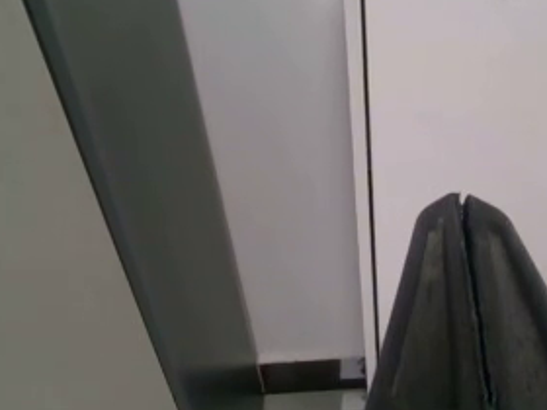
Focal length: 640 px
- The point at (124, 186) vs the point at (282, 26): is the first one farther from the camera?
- No.
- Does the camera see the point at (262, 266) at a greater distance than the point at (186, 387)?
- Yes.
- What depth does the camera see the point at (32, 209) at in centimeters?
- 46 centimetres.
